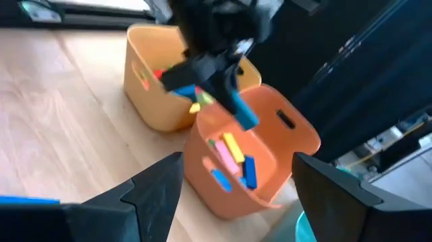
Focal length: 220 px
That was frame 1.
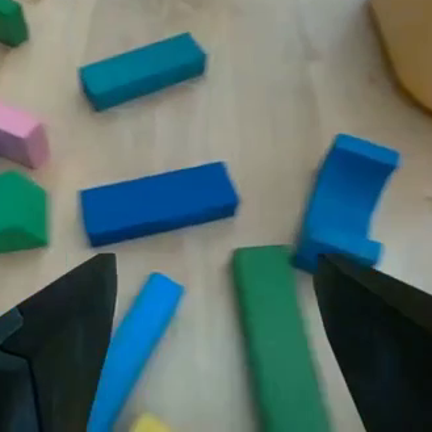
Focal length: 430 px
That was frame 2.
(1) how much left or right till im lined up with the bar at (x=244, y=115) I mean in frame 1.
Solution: 2.7 cm to the right
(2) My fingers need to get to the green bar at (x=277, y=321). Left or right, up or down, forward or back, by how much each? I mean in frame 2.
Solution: 3.0 cm to the right; 4.8 cm down; 4.3 cm forward
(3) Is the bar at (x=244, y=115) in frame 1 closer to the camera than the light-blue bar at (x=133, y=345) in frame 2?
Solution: No
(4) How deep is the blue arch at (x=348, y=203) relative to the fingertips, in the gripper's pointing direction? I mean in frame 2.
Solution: 8.7 cm
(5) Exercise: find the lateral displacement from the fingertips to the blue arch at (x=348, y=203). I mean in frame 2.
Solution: 7.0 cm to the right
